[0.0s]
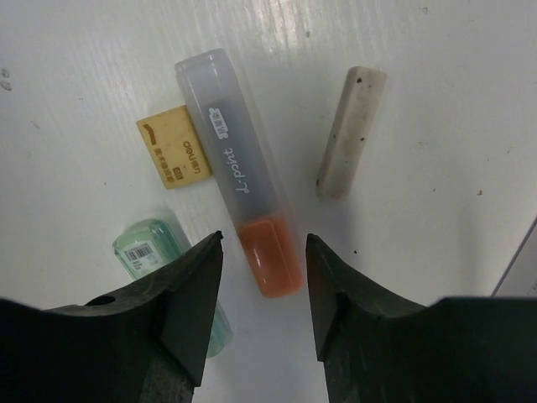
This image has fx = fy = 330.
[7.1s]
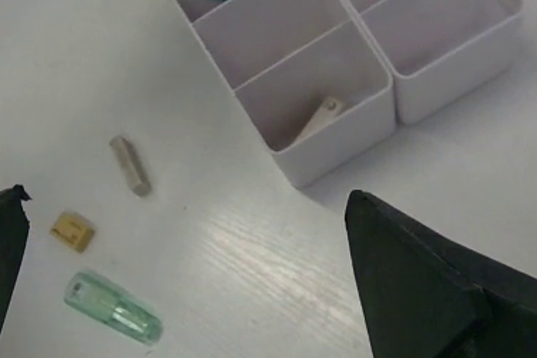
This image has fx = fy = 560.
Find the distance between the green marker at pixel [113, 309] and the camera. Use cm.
I'd estimate 42.4 cm.
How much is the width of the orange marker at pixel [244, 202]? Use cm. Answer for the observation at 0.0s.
The orange marker at pixel [244, 202]: about 2.8 cm.
